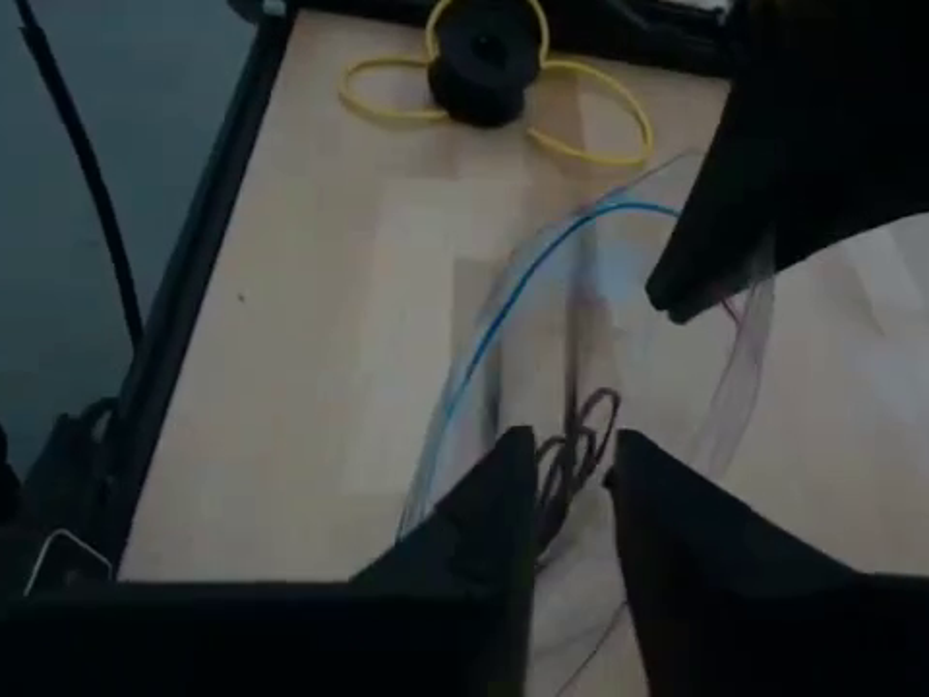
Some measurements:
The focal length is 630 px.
<question>Is the small black spool on the left or right of the gripper as seen in the photo?
(1) right
(2) left</question>
<answer>(2) left</answer>
<question>how much further does the gripper need to advance to be level with the small black spool
(1) 51.3 cm
(2) 21.1 cm
(3) 80.2 cm
(4) 32.9 cm</question>
<answer>(4) 32.9 cm</answer>
<question>In the image seen by the wrist camera, must the arm shift upward or downward to aim at the small black spool?
(1) up
(2) down</question>
<answer>(1) up</answer>
